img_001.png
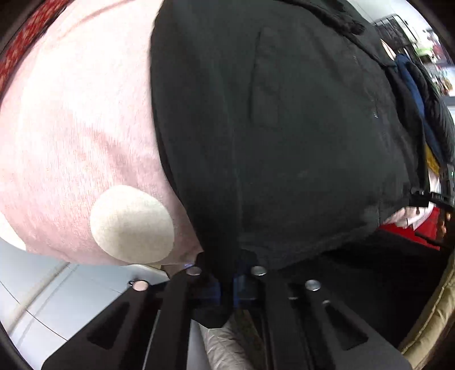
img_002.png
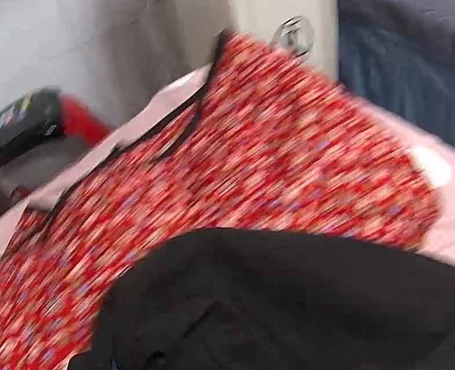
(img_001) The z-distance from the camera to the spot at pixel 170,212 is 11.0 cm.
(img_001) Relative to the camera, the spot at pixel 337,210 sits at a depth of 13.0 cm.
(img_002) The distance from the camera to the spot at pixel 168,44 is 87.6 cm.
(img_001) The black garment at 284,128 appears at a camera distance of 11.1 cm.
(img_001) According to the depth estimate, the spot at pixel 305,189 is 11.9 cm from the camera.
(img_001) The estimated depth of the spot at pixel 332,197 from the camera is 12.6 cm.
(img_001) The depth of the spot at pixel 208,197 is 9.0 cm.
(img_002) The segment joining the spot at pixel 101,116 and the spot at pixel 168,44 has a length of 50.3 cm.
